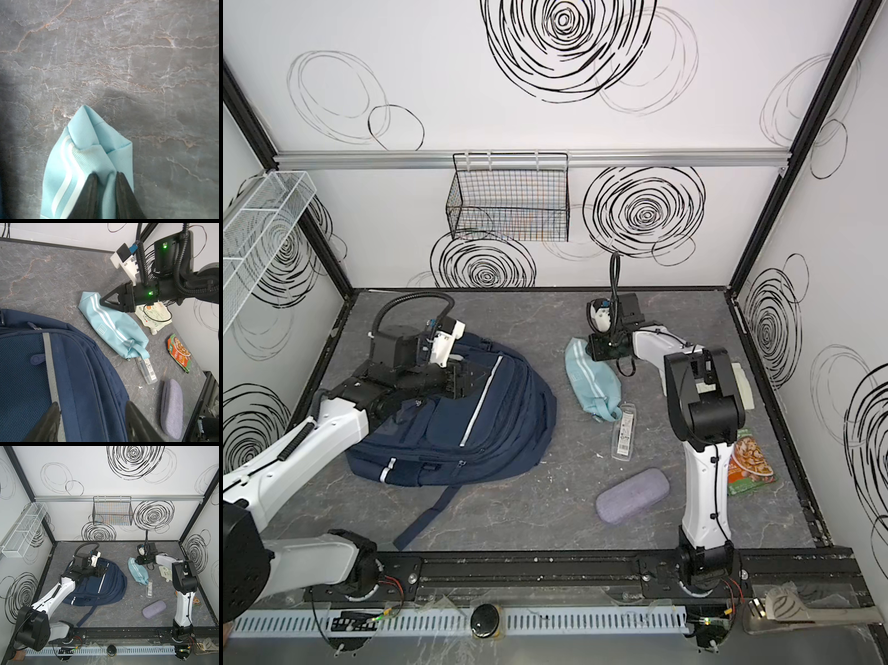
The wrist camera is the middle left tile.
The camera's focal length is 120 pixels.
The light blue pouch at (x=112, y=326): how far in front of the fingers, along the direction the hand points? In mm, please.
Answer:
280 mm.
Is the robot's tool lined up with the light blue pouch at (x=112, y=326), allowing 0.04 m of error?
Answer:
No.
